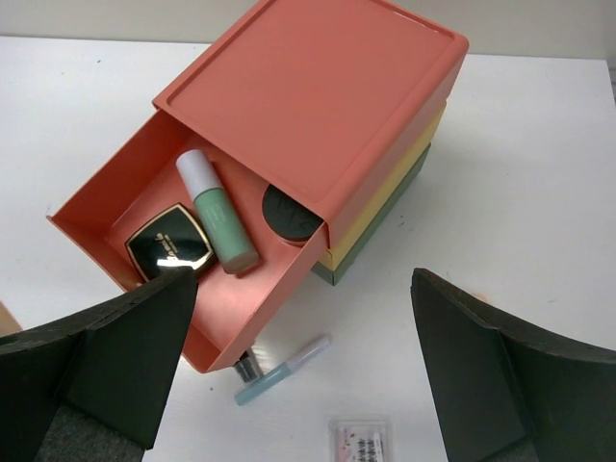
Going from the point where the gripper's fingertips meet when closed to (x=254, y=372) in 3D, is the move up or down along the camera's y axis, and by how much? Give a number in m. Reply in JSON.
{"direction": "down", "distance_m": 0.143}

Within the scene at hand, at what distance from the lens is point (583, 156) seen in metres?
0.51

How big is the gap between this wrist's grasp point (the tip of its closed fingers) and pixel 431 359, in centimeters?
5.6

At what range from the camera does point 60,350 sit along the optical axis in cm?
7.3

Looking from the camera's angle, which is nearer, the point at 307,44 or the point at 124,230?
the point at 307,44

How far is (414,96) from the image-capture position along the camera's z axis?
0.29m

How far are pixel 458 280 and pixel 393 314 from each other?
91 mm

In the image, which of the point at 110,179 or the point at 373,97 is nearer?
the point at 373,97

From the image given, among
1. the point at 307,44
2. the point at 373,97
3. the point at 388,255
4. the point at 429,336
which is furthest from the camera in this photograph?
the point at 388,255

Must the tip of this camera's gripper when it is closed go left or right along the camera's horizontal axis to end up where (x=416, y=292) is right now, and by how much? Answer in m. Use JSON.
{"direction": "right", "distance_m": 0.043}

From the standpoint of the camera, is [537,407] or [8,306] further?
[8,306]

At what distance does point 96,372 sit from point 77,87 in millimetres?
685

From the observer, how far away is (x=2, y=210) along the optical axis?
540 millimetres

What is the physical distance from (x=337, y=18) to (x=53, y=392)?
343 millimetres

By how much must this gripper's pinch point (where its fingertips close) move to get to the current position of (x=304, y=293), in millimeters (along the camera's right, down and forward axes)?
(-9, 61, 318)

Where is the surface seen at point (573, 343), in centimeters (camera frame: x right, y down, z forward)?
(5.3, 2.4, 7.6)

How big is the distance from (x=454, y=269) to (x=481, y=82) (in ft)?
0.98

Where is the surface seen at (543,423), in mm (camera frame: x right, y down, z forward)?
(38, 33, 63)

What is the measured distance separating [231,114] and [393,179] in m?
0.17

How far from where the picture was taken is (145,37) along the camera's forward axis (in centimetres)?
63.3

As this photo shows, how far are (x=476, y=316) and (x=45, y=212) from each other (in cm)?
61.6

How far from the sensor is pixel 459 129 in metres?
0.54

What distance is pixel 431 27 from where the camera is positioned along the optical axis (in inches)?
12.44

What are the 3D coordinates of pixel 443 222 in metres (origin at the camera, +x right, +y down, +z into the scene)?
(0.163, -0.007, 0.487)

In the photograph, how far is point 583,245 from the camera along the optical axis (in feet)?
1.52

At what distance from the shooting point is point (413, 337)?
43.9cm

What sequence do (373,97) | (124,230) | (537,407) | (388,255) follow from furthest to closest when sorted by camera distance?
(388,255)
(124,230)
(373,97)
(537,407)
